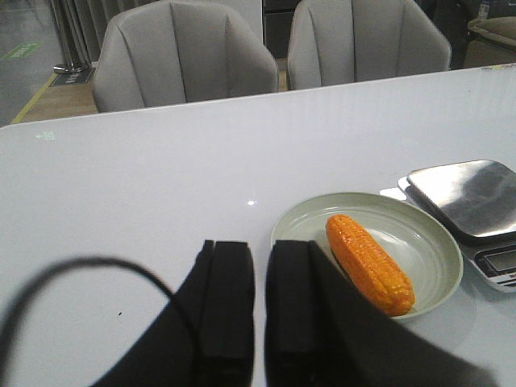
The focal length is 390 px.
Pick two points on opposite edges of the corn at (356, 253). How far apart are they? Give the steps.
Real size ≈ 12.8 cm
Opposite edges: (327, 222), (409, 310)
Size in the image = √((409 − 327)² + (310 − 222)²) = 120 px
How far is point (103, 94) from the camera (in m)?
0.99
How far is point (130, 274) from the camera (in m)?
0.45
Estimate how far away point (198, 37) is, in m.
1.11
